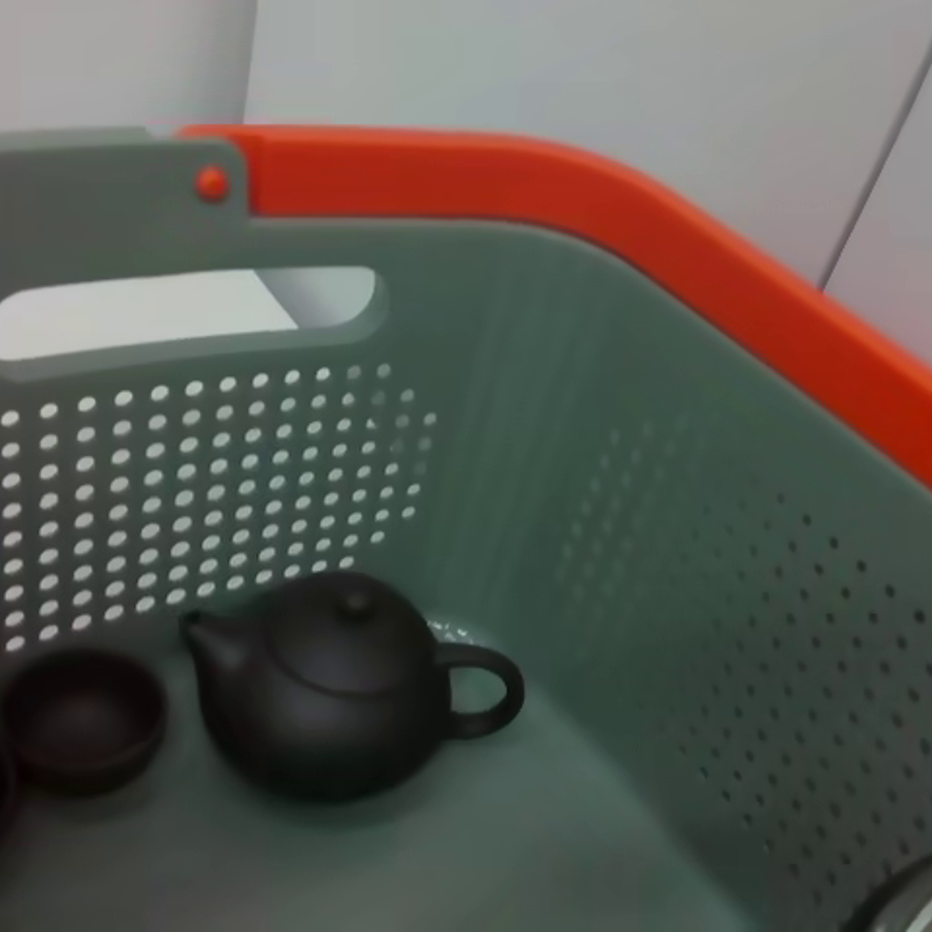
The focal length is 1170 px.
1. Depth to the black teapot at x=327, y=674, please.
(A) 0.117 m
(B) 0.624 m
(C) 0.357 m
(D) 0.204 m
C
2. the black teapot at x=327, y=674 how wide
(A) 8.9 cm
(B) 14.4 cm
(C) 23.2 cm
A
